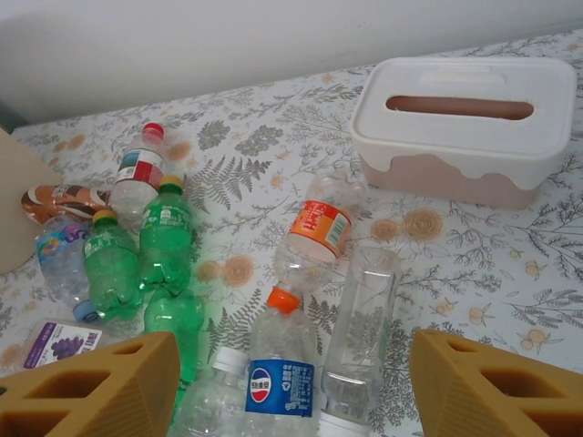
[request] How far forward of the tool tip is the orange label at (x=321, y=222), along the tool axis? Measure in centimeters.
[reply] 24.9
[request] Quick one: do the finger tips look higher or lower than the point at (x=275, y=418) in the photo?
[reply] higher
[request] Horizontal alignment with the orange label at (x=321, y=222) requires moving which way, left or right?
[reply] right
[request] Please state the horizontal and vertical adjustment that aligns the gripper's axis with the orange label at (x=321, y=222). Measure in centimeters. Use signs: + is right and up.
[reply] [2.8, -9.0]
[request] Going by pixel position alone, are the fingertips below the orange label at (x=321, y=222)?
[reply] yes
